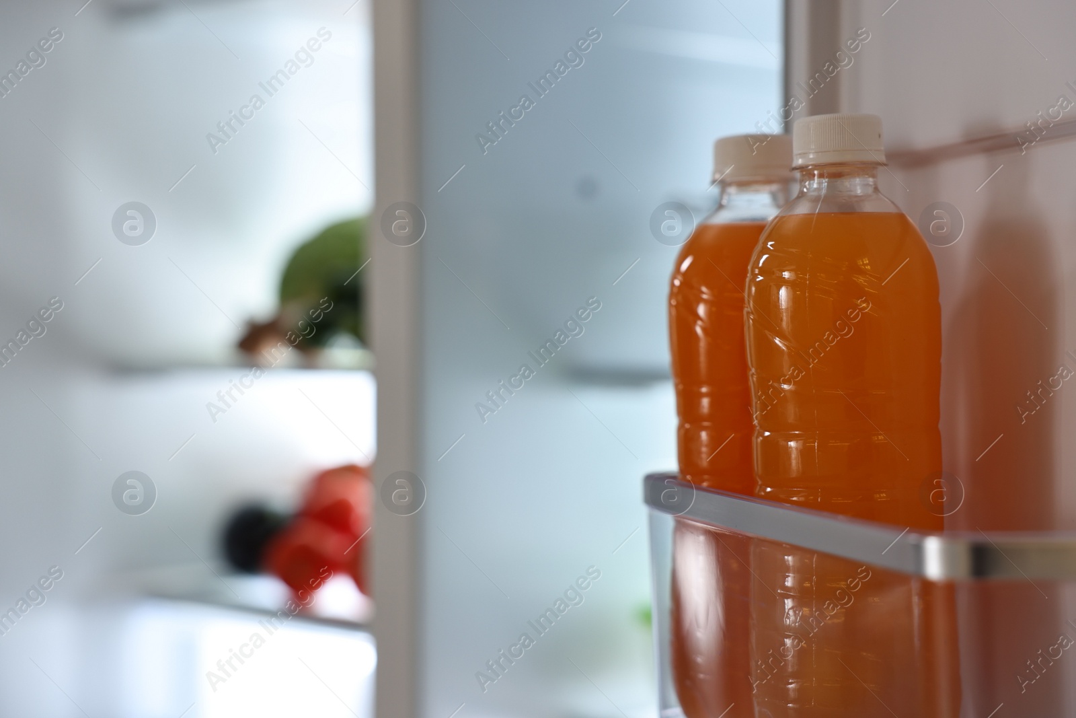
(1) Quick one: the white bottle cap @ column 837, row 140 nearer the lens than the blurred green vegetable @ column 328, row 281?
Solution: Yes
(2) quick q: point column 571, row 440 farther from cam than point column 971, row 606?
Solution: Yes
(3) Measured from the camera, is point column 763, row 63 farther than point column 300, row 219?
Solution: No
